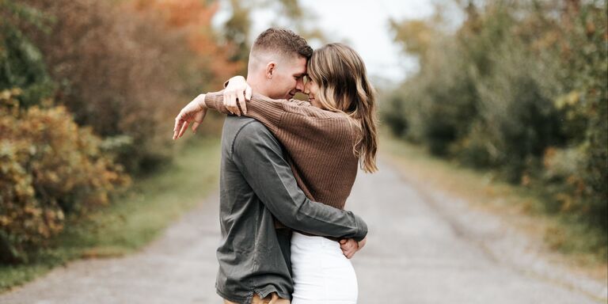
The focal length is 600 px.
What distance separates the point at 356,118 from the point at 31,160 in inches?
212

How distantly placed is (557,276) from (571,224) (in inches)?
105

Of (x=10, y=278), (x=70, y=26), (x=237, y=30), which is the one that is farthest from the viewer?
(x=237, y=30)

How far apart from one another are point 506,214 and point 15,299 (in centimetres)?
910

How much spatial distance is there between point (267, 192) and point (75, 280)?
4582 millimetres

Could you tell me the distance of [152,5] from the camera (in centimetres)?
1842

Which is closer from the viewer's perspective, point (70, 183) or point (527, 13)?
point (70, 183)

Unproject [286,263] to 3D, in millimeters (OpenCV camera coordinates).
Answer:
(-79, 494, 2652)

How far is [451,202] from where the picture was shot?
13539mm

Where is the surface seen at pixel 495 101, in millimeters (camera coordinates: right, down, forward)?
(4846, -1274, 15148)

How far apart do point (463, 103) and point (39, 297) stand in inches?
673

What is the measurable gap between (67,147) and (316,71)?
17.6 feet

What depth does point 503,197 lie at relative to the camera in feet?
44.8

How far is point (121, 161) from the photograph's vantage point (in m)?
12.9

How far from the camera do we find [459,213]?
40.1ft

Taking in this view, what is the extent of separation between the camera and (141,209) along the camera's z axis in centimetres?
1121

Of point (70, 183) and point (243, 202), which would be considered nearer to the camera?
point (243, 202)

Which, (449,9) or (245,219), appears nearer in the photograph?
(245,219)

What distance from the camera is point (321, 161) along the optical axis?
2641mm

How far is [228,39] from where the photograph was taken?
36156 millimetres

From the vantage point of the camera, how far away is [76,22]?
33.3ft

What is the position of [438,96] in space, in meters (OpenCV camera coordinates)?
(4.98, -2.03, 22.05)

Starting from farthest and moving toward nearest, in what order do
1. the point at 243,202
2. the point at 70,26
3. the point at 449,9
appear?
the point at 449,9 > the point at 70,26 > the point at 243,202
